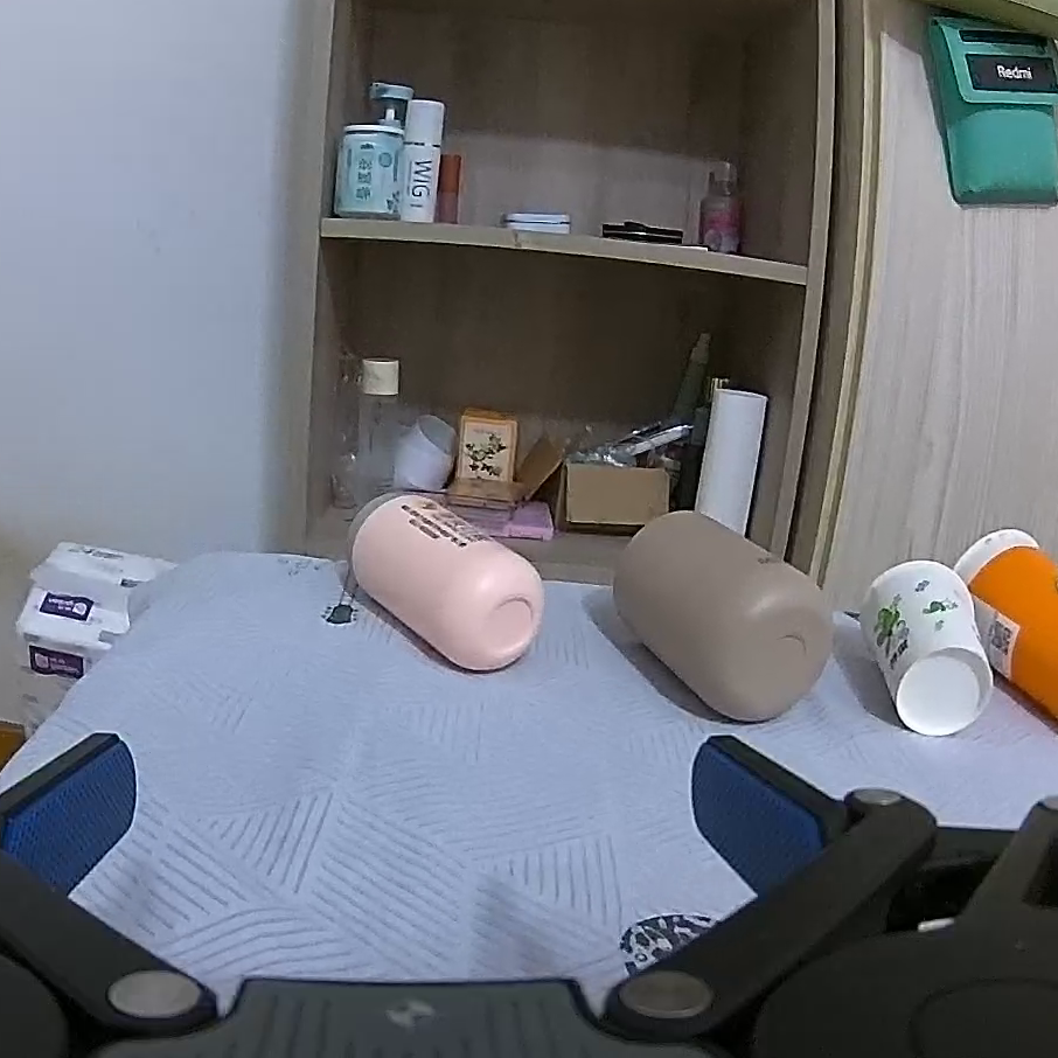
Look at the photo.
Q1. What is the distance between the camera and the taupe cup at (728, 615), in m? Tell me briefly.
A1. In this image, the depth of the taupe cup at (728, 615) is roughly 0.361 m.

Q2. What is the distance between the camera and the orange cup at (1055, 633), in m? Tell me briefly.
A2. In this image, the depth of the orange cup at (1055, 633) is roughly 0.377 m.

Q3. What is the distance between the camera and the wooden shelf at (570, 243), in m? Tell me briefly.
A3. In this image, the depth of the wooden shelf at (570, 243) is roughly 0.750 m.

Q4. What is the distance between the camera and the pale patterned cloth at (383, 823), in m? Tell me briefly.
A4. In this image, the depth of the pale patterned cloth at (383, 823) is roughly 0.292 m.

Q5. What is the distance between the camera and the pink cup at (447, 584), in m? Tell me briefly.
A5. In this image, the depth of the pink cup at (447, 584) is roughly 0.403 m.

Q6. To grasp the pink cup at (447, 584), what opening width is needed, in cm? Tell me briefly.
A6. In reality, the pink cup at (447, 584) is 6.0 cm wide.

